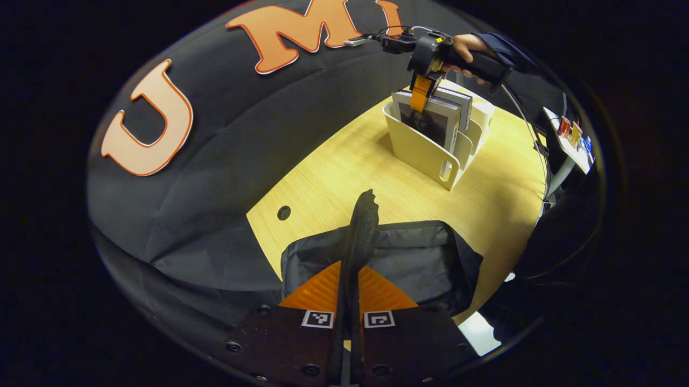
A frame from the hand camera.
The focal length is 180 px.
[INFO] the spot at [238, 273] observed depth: 0.54 meters
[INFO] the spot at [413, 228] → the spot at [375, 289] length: 0.31 meters
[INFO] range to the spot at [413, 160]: 0.48 meters
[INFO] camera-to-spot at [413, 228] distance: 0.37 meters
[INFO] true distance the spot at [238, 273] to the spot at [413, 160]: 0.80 meters
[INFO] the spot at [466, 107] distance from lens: 0.27 meters
